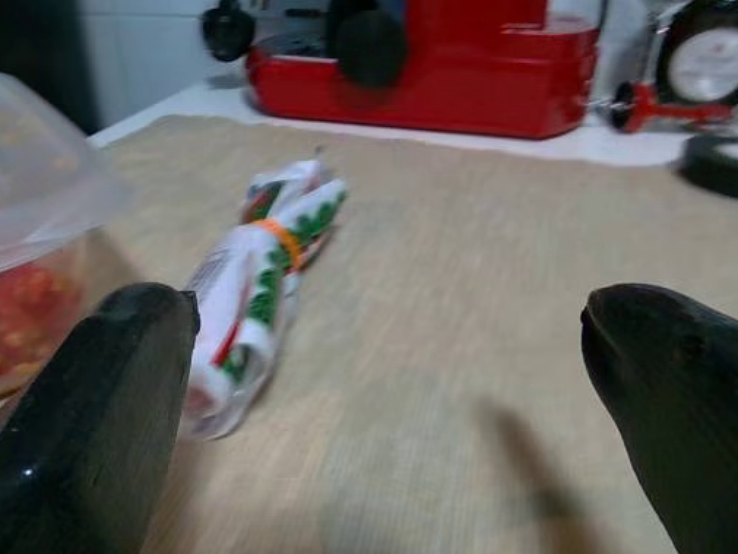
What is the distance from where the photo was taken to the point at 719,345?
72mm

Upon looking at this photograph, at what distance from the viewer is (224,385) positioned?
148 millimetres

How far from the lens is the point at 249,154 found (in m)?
0.366

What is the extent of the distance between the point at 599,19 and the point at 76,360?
0.541 meters

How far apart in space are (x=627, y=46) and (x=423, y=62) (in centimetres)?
20.1

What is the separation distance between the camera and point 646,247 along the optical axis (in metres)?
0.258

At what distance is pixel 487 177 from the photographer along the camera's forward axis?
33.8 cm

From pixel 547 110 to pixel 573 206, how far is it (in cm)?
13.5

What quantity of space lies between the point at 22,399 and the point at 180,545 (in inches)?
2.96

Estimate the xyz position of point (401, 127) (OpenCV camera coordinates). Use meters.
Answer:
(0.024, -0.110, 0.435)

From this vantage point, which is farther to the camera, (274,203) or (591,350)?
(274,203)

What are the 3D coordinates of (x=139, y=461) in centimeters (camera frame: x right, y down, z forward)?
(-2.9, 2.3, 7.3)

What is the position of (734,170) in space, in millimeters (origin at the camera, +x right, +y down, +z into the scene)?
(188, -55, 311)

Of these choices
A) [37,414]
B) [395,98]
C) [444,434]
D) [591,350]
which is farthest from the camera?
[395,98]

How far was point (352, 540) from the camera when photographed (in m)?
0.129

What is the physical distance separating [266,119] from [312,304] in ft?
0.887

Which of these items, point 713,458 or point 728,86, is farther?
point 728,86

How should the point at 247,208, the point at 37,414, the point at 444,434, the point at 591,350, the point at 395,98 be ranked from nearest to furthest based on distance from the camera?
the point at 37,414
the point at 591,350
the point at 444,434
the point at 247,208
the point at 395,98

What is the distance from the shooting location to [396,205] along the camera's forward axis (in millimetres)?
292

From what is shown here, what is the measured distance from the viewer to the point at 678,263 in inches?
9.67

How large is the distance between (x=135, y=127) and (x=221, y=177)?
131 mm

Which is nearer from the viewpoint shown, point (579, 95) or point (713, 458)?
point (713, 458)

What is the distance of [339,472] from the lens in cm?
14.5
